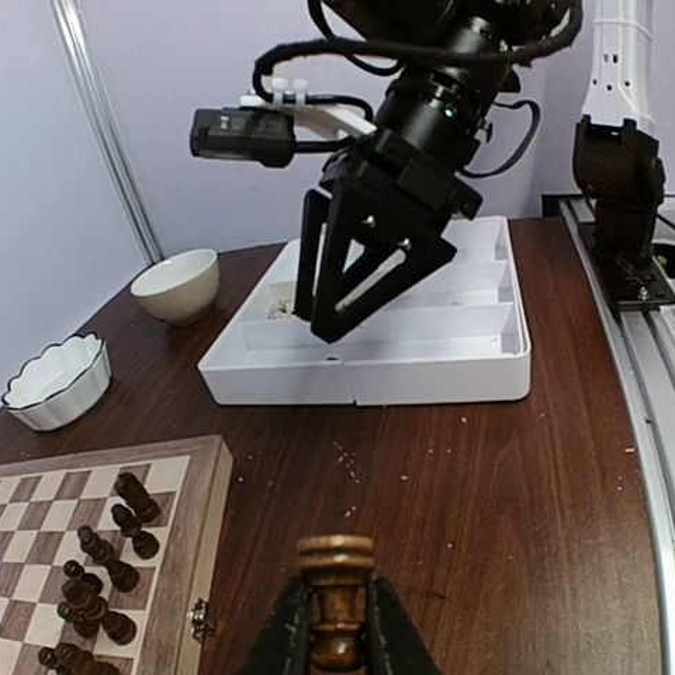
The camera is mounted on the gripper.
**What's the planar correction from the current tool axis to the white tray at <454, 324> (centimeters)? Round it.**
Right by 10 centimetres and down by 6 centimetres

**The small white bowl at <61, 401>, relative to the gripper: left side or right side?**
Left

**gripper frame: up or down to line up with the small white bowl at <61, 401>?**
Down

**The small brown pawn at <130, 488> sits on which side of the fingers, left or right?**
Left

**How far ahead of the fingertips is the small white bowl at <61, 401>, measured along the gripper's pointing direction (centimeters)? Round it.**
30 centimetres

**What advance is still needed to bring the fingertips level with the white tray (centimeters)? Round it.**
31 centimetres

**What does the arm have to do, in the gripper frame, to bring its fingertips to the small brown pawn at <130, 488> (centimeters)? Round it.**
Left by 13 centimetres, down by 10 centimetres and forward by 15 centimetres

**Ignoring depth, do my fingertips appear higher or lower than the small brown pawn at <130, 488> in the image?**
Lower

